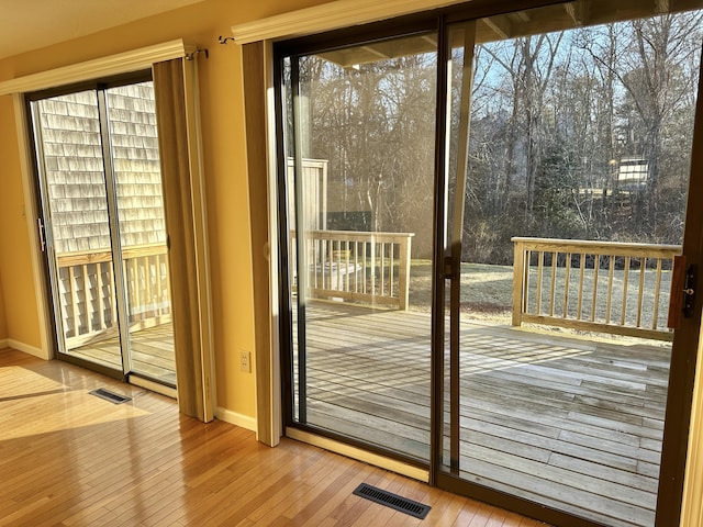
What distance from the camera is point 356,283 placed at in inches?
96.4

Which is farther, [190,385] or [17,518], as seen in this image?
[190,385]

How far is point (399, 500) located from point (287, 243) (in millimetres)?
1389

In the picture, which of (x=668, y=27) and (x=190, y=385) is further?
(x=190, y=385)

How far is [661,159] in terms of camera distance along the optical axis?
66.6 inches

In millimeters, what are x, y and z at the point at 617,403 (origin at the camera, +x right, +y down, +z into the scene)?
(1124, 591, 2000)

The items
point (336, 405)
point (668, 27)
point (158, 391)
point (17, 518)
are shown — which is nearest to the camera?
point (668, 27)

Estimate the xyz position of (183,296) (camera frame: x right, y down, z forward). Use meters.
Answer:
(-1.02, 0.20, 2.90)

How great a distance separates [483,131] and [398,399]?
1.37 meters

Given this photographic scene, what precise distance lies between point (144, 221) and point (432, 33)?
2417 millimetres

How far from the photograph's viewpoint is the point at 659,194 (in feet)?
5.60

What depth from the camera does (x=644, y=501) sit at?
6.43ft

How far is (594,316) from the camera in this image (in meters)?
1.91

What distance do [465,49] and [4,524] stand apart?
283 centimetres

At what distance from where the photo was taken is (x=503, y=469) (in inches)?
87.7

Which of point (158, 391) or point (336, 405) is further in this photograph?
point (158, 391)

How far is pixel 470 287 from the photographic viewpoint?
2.13 m

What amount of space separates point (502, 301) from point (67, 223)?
3.42 meters

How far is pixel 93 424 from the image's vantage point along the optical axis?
9.58 feet

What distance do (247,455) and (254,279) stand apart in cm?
96

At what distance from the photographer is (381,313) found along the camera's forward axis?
7.90 feet

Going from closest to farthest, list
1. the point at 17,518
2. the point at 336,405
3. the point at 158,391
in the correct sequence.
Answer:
the point at 17,518, the point at 336,405, the point at 158,391

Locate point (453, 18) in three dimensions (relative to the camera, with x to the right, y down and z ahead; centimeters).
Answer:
(42, -102, 196)
